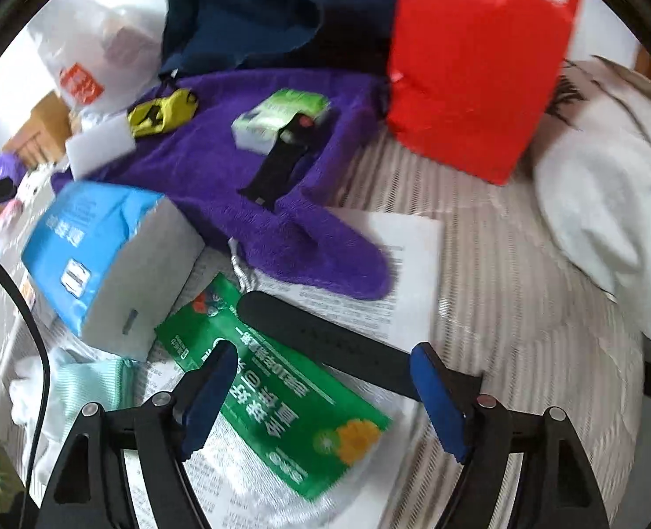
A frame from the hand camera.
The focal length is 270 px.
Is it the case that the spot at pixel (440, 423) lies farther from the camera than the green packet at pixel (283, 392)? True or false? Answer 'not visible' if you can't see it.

False

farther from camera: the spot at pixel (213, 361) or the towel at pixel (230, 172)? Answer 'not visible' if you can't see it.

towel at pixel (230, 172)

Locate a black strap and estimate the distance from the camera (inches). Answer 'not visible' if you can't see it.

(341, 343), 5.0 inches

